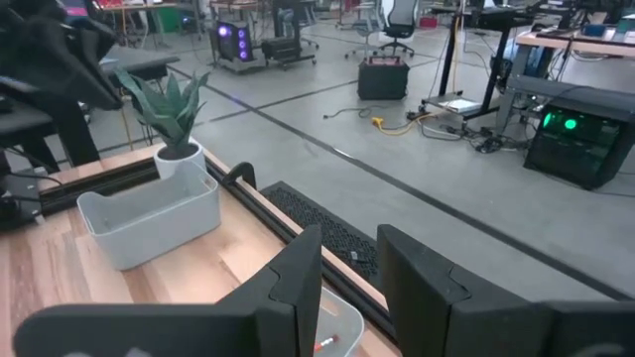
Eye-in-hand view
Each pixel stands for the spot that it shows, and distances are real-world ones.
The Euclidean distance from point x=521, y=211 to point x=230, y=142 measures 2.3 metres.
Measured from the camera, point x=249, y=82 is 4.4 metres away.
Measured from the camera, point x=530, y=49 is 2.4 metres away.
